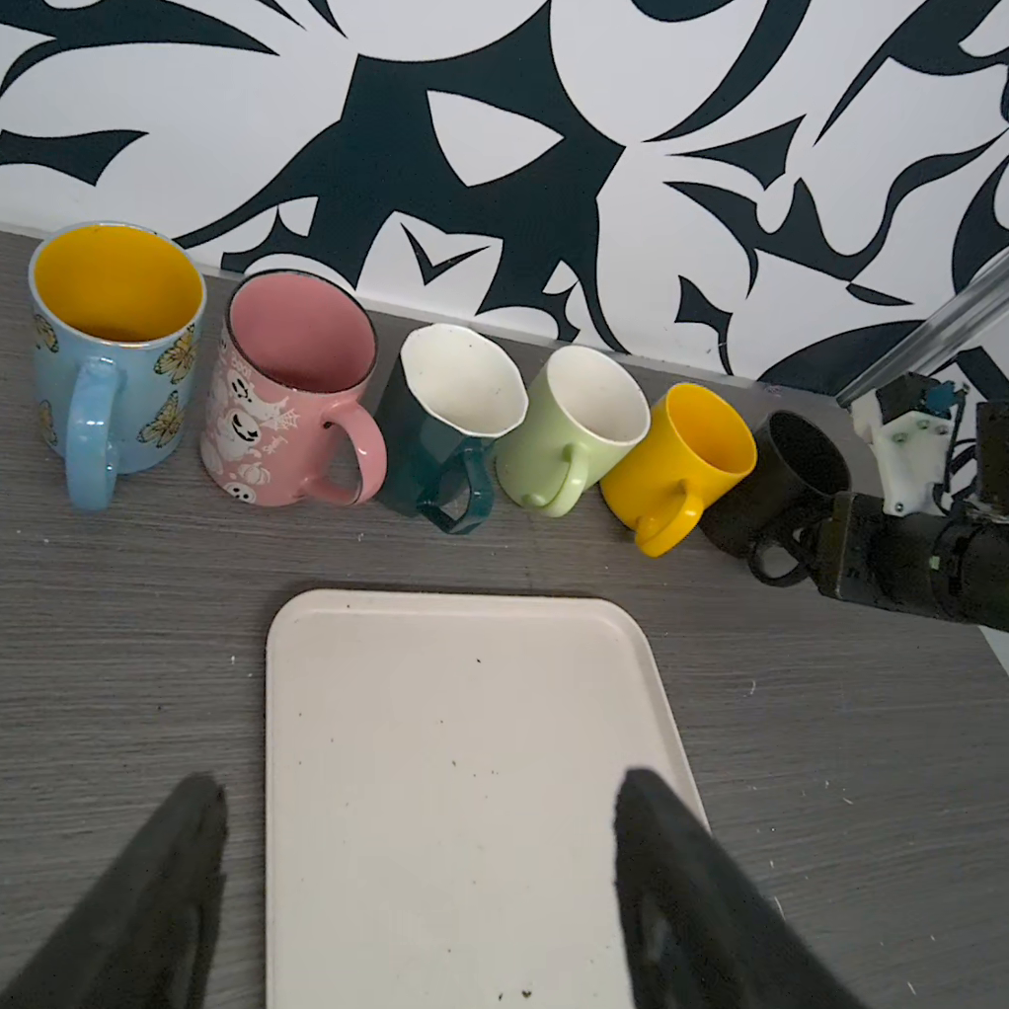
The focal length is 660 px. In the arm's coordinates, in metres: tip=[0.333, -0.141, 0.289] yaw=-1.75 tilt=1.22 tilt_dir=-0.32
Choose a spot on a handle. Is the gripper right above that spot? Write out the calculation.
Handle: pixel (96, 388)
Going straight down, the gripper lands at: (176, 987)
Offset right in the image ≈ -0.094 m
Offset up in the image ≈ 0.201 m
Image right, in the arm's axes = (cos(yaw), sin(yaw)) = (cos(-1.75), sin(-1.75)) = (-0.178, -0.984)
Image up, in the arm's axes = (-sin(yaw), cos(yaw)) = (0.984, -0.178)
Move = offset right × image right + offset up × image up = -0.094 × (-0.178, -0.984) + 0.201 × (0.984, -0.178) = (0.215, 0.057) m
New position = tip + move = (0.333, -0.141) + (0.215, 0.057) = (0.548, -0.084) m
Length of the move = √(0.215² + 0.057²) = 0.222 m
Lined up (within 0.02 m)? 0.222 ≥ 0.02, so no
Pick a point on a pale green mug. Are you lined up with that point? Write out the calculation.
Pale green mug: pixel (582, 441)
Going straight down, the gripper lands at: (176, 987)
Offset right in the image ≈ 0.190 m
Offset up in the image ≈ 0.261 m
Image right, in the arm's axes = (cos(yaw), sin(yaw)) = (cos(-1.75), sin(-1.75)) = (-0.178, -0.984)
Image up, in the arm's axes = (-sin(yaw), cos(yaw)) = (0.984, -0.178)
Move = offset right × image right + offset up × image up = 0.190 × (-0.178, -0.984) + 0.261 × (0.984, -0.178) = (0.223, -0.233) m
New position = tip + move = (0.333, -0.141) + (0.223, -0.233) = (0.556, -0.374) m
Length of the move = √(0.223² + (-0.233)²) = 0.323 m
Lined up (within 0.02 m)? 0.323 ≥ 0.02, so no
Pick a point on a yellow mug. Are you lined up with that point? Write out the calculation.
Yellow mug: pixel (668, 462)
Going straight down, the gripper lands at: (176, 987)
Offset right in the image ≈ 0.276 m
Offset up in the image ≈ 0.282 m
Image right, in the arm's axes = (cos(yaw), sin(yaw)) = (cos(-1.75), sin(-1.75)) = (-0.178, -0.984)
Image up, in the arm's axes = (-sin(yaw), cos(yaw)) = (0.984, -0.178)
Move = offset right × image right + offset up × image up = 0.276 × (-0.178, -0.984) + 0.282 × (0.984, -0.178) = (0.228, -0.322) m
New position = tip + move = (0.333, -0.141) + (0.228, -0.322) = (0.561, -0.463) m
Length of the move = √(0.228² + (-0.322)²) = 0.395 m
Lined up (within 0.02 m)? 0.395 ≥ 0.02, so no
